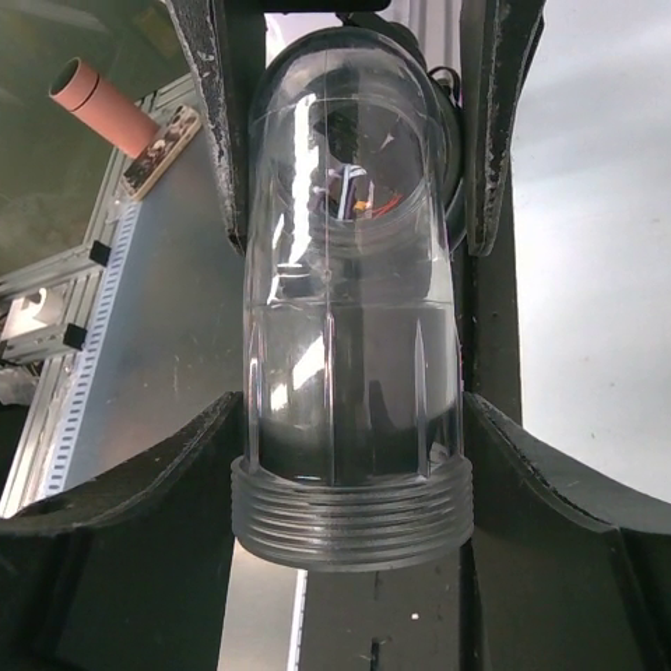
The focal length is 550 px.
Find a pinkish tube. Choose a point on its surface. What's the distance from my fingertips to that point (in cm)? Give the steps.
Where the fingertips would meet: at (355, 401), depth ~ 14.9 cm
Pinkish tube: at (78, 90), depth ~ 70.6 cm
Ahead = object depth - fingertip depth = 70.6 - 14.9 = 55.7 cm
Right of the fingertips ~ -36.6 cm
Down from the fingertips ~ -34.3 cm
Straight-line distance = sqrt(ahead**2 + right**2 + down**2) = sqrt(55.7**2 + (-36.6)**2 + (-34.3)**2) = 75.0 cm
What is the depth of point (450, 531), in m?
0.114
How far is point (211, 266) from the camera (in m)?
0.612
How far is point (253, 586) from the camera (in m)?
0.422
